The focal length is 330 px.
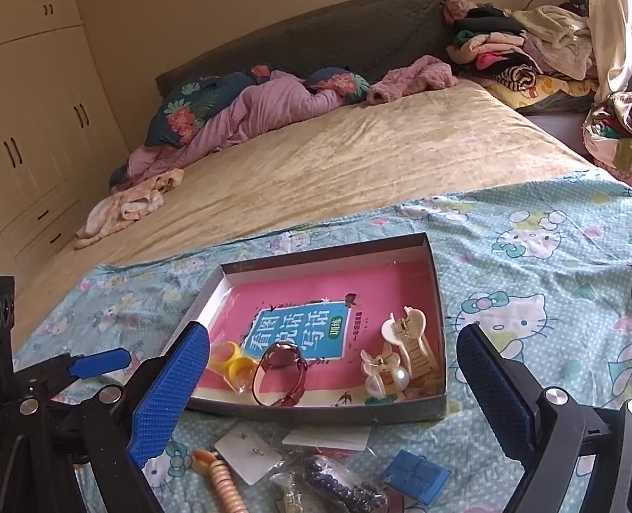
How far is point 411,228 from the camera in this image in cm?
46.5

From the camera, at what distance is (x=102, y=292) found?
2.058 feet

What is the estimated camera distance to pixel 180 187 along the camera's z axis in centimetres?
119.9

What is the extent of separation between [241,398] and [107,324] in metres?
0.370

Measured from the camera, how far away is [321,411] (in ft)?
0.779

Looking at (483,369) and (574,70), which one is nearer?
(483,369)

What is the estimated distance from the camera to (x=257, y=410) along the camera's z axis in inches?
10.12

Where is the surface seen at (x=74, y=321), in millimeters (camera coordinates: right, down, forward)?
(-528, 150, 561)

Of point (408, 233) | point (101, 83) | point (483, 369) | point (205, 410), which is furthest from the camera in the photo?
point (101, 83)

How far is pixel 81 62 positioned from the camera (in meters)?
1.963

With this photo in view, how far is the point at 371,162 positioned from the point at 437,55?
1463mm

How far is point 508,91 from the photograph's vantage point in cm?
119.0

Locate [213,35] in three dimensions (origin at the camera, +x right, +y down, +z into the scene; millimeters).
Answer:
(-798, -1631, 1949)

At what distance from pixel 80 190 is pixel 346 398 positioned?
274.6 centimetres

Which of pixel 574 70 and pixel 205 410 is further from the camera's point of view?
pixel 574 70

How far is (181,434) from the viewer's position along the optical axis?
28.6 centimetres

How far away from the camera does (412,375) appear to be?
26.6cm

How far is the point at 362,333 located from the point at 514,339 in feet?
0.501

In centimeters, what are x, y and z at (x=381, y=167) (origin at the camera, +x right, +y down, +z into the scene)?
(14.6, -20.0, 70.8)

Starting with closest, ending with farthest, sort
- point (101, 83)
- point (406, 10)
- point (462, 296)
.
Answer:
point (462, 296), point (406, 10), point (101, 83)

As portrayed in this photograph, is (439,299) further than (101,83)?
No

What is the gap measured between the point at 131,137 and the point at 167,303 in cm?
278.7

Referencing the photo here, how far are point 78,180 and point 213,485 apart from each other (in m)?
2.731
